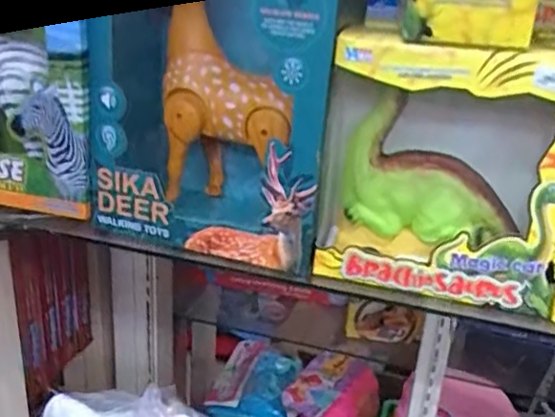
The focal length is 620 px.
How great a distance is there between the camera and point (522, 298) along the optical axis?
0.507 meters

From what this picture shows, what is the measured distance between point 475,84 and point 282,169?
0.525 feet

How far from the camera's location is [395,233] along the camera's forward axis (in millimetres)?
534

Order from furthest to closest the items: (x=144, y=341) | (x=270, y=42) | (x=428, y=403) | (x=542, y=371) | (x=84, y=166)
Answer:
1. (x=542, y=371)
2. (x=144, y=341)
3. (x=428, y=403)
4. (x=84, y=166)
5. (x=270, y=42)

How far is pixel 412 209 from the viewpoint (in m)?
0.519

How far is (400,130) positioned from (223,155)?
0.189 meters

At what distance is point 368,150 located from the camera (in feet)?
1.743

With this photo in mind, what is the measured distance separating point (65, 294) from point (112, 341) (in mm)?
194

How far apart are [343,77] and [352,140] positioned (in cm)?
6.2

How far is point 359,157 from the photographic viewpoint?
534 mm

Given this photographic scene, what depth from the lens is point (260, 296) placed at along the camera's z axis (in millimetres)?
2175

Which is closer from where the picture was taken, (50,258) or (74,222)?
(74,222)

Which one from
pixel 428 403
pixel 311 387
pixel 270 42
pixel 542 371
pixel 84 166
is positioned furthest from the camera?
pixel 542 371

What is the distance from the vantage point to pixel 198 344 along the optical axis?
1374 mm

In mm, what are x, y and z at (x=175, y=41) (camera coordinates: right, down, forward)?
(-98, -160, 597)

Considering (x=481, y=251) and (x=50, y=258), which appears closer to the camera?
(x=481, y=251)

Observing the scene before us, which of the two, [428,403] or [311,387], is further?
[311,387]

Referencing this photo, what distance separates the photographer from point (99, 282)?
82.6 cm

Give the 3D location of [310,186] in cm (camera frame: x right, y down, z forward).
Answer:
(2.7, -1.8, 51.0)

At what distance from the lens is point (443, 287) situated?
0.521 metres

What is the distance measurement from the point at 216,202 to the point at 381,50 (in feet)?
0.856

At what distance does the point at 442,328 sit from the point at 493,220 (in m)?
0.338

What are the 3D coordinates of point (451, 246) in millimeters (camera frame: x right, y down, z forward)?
(139, 30, 504)
